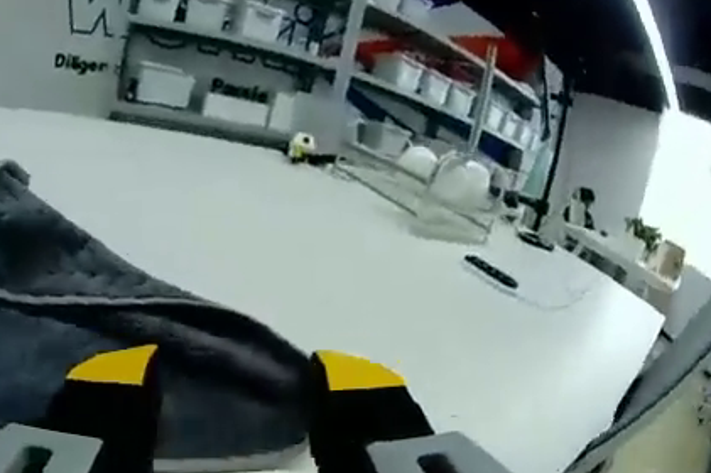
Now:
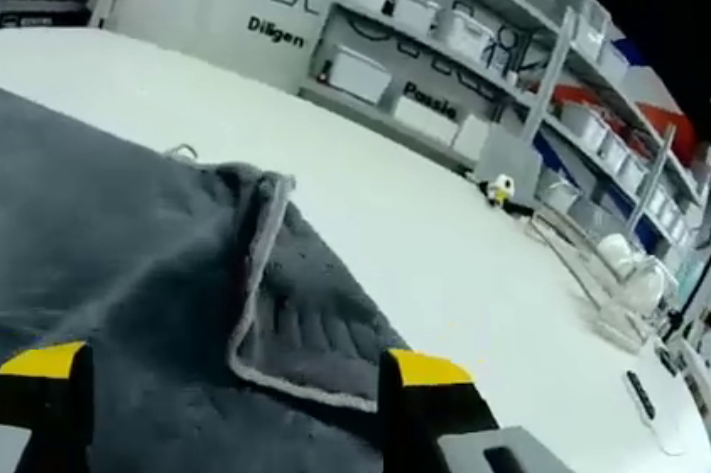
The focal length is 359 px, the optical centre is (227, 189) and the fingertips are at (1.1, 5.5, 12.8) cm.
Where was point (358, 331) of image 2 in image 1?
[80, 256]
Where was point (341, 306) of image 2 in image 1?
[62, 238]
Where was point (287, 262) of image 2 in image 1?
[8, 211]
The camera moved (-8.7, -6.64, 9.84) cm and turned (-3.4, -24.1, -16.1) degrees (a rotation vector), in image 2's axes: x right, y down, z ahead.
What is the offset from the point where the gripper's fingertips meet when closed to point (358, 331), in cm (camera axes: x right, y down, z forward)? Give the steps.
Same point in image 1: (80, 256)
Lens distortion: too large to triangulate
Depth by eye ≈ 18.9 cm
Right of the camera ≈ 7.7 cm
Down from the camera ≈ 8.4 cm
Offset = (right, down, depth) − fingertips = (7.7, 8.4, 18.9) − (1.1, 5.5, 12.8) = (6.6, 2.9, 6.1) cm
Between the fingers? no
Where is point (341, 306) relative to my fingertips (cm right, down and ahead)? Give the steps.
Same point in image 1: (62, 238)
Lens distortion: too large to triangulate
Depth by eye ≈ 19.0 cm
Right of the camera ≈ 6.5 cm
Down from the camera ≈ 6.7 cm
Offset = (right, down, depth) − fingertips = (6.5, 6.7, 19.0) − (1.1, 5.5, 12.8) = (5.4, 1.2, 6.2) cm
Between the fingers? no
